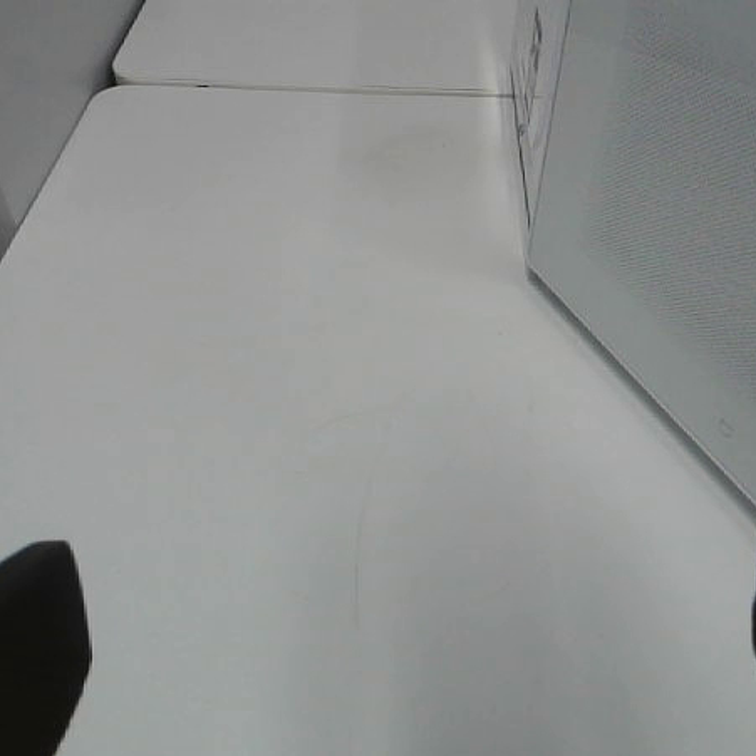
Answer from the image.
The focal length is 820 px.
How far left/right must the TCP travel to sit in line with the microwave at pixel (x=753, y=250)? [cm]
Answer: right 15.1
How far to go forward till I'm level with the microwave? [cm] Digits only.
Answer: 25.1
